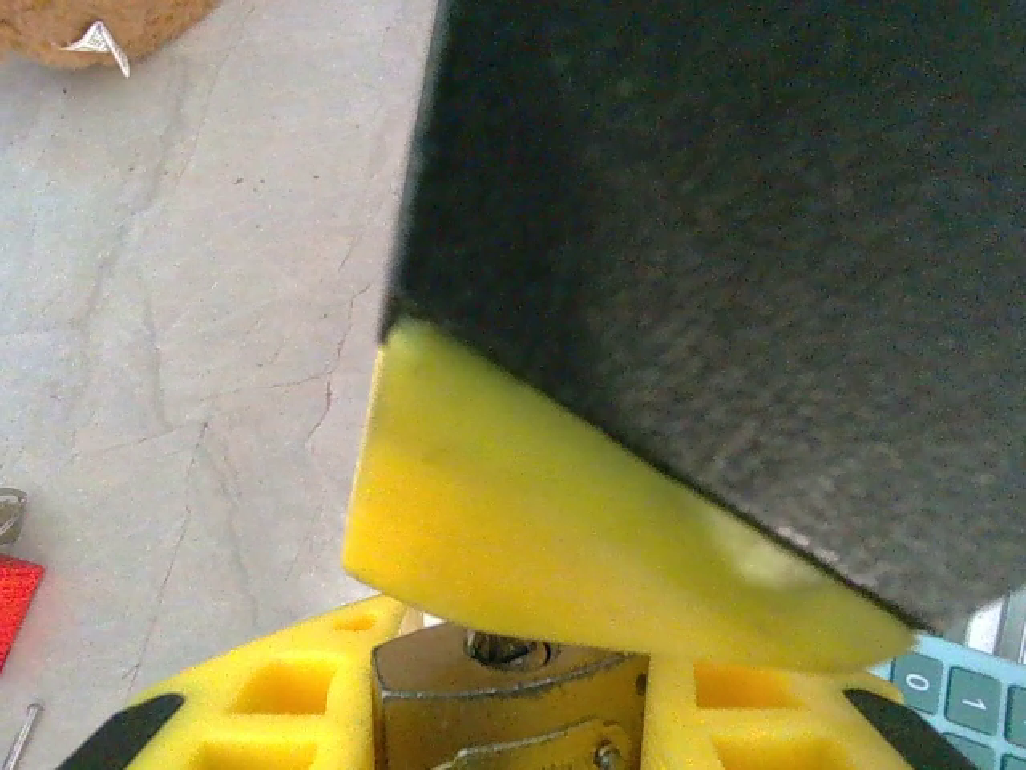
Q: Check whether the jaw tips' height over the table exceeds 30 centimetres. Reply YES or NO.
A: NO
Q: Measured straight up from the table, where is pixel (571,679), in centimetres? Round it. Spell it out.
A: Nineteen centimetres
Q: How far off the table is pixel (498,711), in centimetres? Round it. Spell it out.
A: Nineteen centimetres
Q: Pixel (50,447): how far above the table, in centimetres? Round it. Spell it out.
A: Zero centimetres
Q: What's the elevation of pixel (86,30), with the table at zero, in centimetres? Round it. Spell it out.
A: Four centimetres
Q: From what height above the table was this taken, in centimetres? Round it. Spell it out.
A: Twenty-five centimetres
